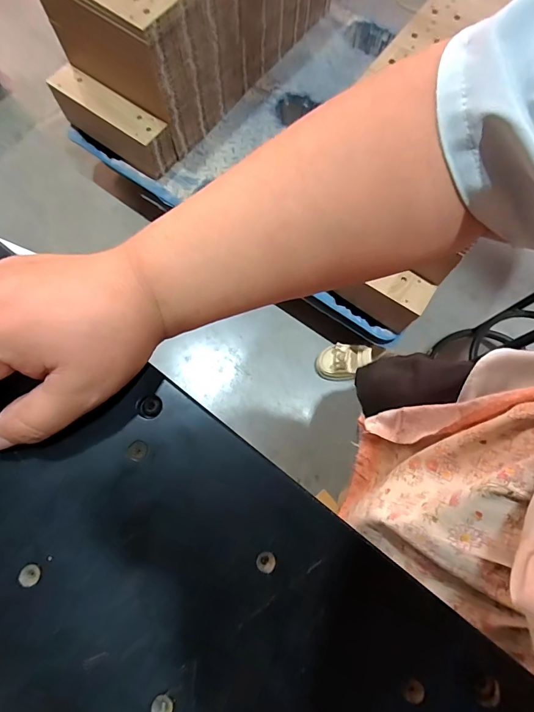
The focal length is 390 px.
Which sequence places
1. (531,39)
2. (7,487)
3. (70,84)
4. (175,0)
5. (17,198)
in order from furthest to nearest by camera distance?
(17,198), (70,84), (175,0), (7,487), (531,39)

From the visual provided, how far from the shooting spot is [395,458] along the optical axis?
54.2cm

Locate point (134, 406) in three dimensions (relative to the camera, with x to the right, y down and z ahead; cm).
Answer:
(-7.0, 2.7, 20.5)

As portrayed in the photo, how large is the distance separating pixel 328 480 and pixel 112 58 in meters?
1.19

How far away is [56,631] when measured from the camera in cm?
17.5

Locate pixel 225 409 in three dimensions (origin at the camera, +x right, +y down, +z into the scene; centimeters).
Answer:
(-11.6, 15.0, 108.5)

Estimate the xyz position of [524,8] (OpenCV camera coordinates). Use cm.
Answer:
(9.5, -12.9, 14.3)

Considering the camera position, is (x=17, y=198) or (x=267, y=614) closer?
(x=267, y=614)

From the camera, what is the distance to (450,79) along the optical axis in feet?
0.51

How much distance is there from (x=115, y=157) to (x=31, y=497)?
1.20 metres

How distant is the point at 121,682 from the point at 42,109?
1.78 meters

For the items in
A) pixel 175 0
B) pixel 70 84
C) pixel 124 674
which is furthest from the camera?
pixel 70 84

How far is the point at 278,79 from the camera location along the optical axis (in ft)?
3.89

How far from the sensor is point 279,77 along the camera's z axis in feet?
3.89

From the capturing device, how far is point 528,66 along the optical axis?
14.8 cm

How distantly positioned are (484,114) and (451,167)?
2.1 cm

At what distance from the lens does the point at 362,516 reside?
45.7 cm

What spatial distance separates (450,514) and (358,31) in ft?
4.90

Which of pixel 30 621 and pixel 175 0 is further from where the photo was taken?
pixel 175 0

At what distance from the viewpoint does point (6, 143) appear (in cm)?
140.0

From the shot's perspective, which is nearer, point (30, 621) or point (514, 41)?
point (514, 41)

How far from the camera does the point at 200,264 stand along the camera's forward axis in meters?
0.18
